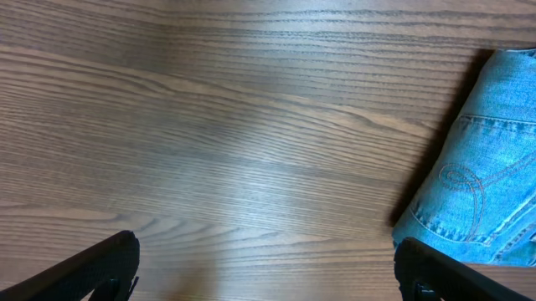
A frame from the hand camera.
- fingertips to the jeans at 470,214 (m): 0.277
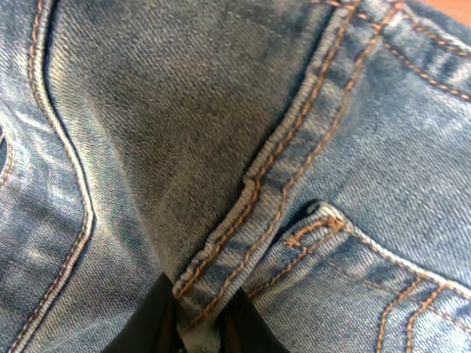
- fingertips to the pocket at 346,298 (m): 0.065
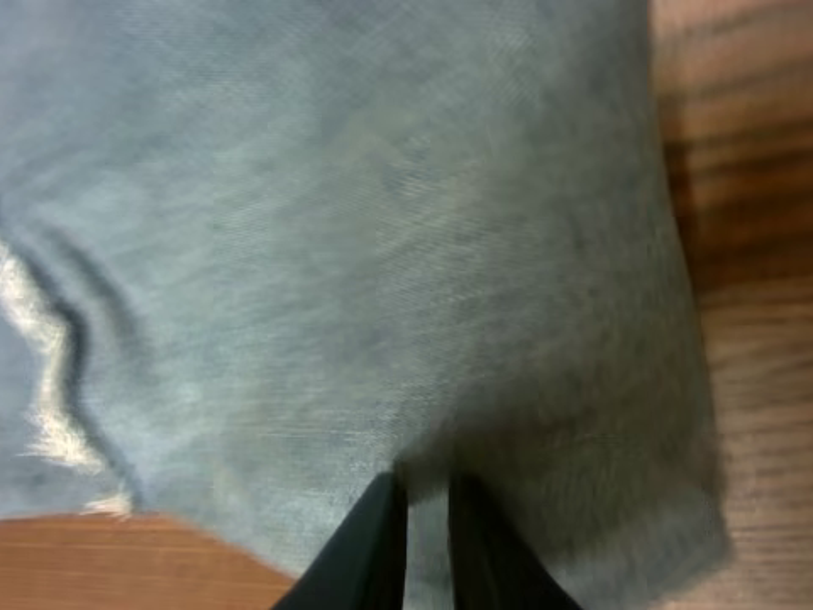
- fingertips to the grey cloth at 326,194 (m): 0.068
